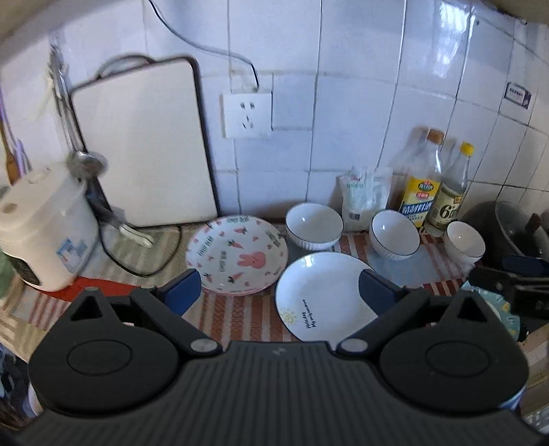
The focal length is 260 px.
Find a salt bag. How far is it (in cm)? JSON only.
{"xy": [363, 196], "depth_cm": 53.7}
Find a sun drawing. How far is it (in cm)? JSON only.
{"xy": [289, 317], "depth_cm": 39.9}
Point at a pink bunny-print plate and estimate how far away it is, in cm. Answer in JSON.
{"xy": [237, 256], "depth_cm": 50.7}
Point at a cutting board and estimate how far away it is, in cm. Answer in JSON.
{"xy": [144, 144], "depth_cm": 44.5}
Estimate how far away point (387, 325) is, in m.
0.07
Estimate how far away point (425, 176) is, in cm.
47.1
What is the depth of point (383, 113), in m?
0.45
